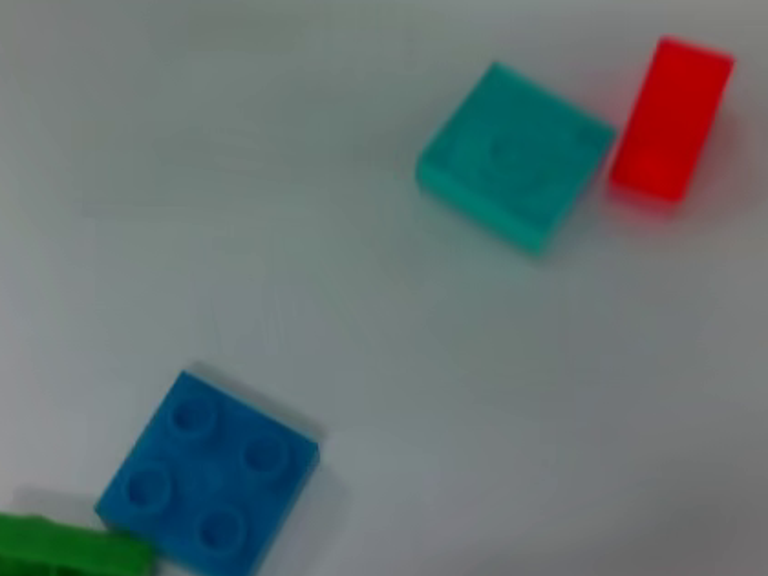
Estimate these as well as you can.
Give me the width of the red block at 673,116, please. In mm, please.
15 mm.
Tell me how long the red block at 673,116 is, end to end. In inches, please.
1.3 in.
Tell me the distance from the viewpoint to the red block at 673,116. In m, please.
0.230 m.
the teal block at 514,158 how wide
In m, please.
0.031 m.
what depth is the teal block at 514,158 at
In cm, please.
23.1 cm.
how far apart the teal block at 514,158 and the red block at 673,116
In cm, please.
3.3 cm.
